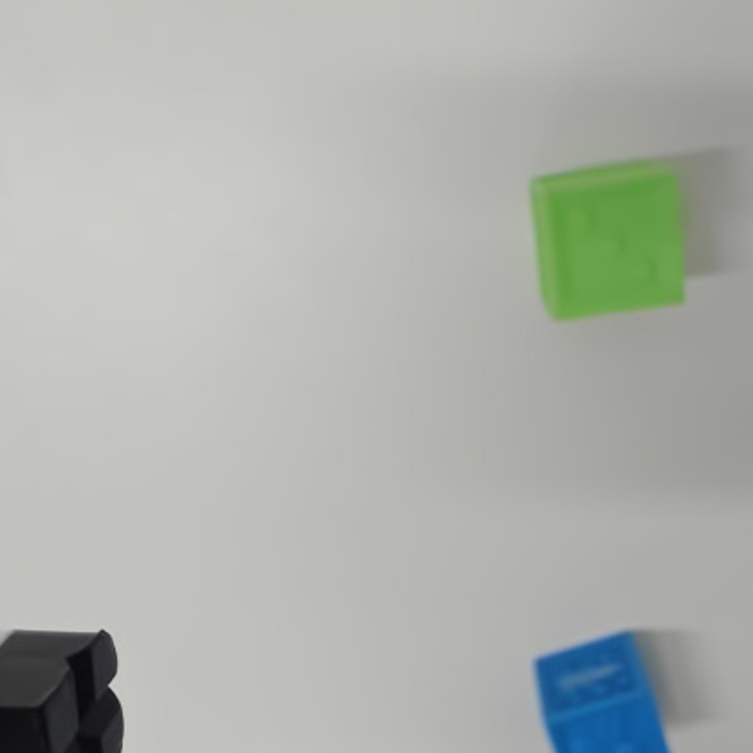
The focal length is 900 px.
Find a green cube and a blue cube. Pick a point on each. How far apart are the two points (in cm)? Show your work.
Green cube: pixel (610, 238), depth ≈ 36.1 cm
Blue cube: pixel (604, 720), depth ≈ 42.2 cm
Difference across the image ≈ 21.3 cm
Depth difference = 42.2 - 36.1 = 6.1 cm
Straight-line distance = √(difference across the image² + depth difference²) = √(21.3² + 6.1²) = 22.2 cm
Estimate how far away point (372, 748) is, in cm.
48.4
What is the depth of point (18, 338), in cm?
41.4
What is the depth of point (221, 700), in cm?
47.2
